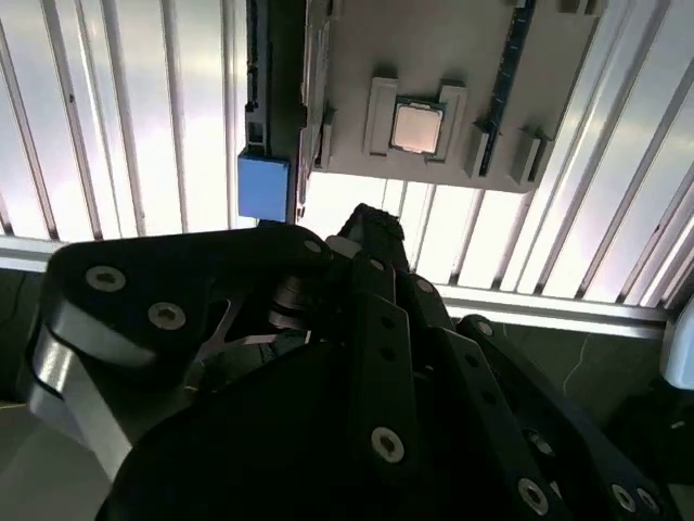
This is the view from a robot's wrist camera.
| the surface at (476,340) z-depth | 0.116 m |
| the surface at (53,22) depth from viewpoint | 0.292 m |
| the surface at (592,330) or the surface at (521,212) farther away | The surface at (592,330) |
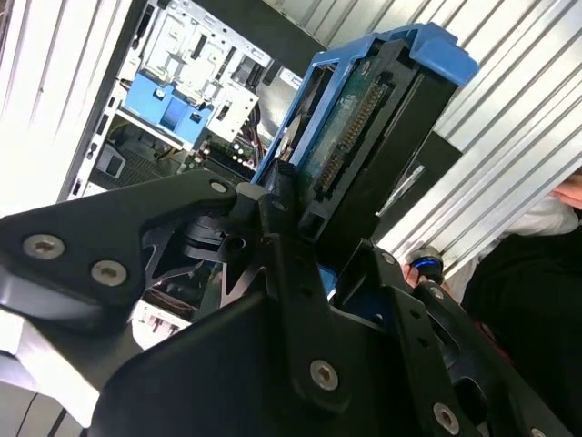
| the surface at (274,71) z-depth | 0.358 m |
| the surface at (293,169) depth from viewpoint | 0.152 m |
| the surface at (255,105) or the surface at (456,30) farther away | The surface at (456,30) |
